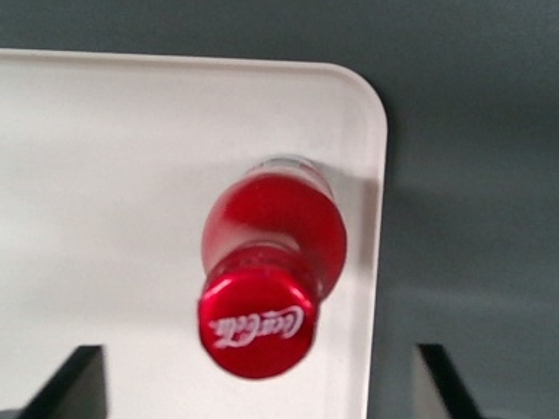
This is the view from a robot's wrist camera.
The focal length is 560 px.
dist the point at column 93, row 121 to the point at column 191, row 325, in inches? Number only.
5.0

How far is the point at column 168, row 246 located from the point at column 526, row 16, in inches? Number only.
9.0

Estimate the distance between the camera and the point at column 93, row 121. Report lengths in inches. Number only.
12.1

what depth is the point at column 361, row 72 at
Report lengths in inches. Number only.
11.5

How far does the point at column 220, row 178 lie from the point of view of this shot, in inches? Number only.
12.1

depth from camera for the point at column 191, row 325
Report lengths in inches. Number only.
12.8

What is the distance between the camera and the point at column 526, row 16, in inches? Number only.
11.1

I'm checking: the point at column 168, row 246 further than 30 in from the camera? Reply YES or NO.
NO

